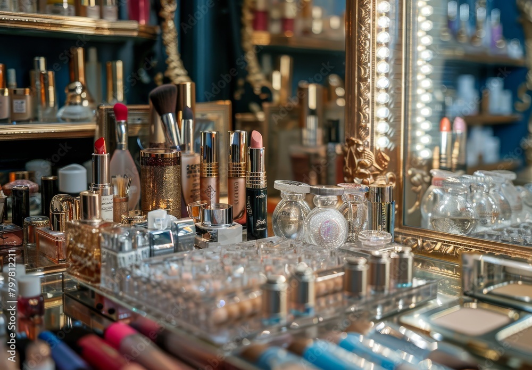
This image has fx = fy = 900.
Could you estimate how far the perfume bottle at (x=85, y=239) is from the camera?
Answer:
644 mm.
Could you estimate how far the makeup brush at (x=125, y=155) is from the camera?
Answer:
769 mm.
Could you estimate how far the beige powder pan at (x=471, y=320) is from the camera?
Answer:
586 mm.
Could you estimate how far the gold glitter container is from the camera?
Answer:
734 mm.
